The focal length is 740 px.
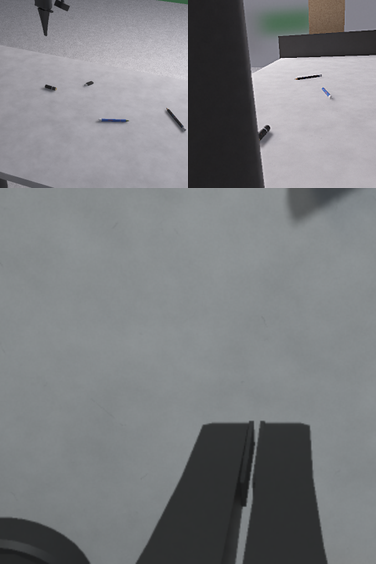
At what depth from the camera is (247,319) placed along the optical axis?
0.349 metres

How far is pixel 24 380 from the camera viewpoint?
1.248 ft

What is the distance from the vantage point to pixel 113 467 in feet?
1.317

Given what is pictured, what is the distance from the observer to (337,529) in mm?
407

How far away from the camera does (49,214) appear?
336 millimetres

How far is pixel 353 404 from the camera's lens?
36.6 cm

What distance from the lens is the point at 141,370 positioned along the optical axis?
37.0 cm

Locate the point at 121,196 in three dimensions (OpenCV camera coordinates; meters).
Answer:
(-0.029, -0.078, 0.327)

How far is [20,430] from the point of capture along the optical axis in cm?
39.6

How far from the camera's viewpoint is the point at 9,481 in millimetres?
413
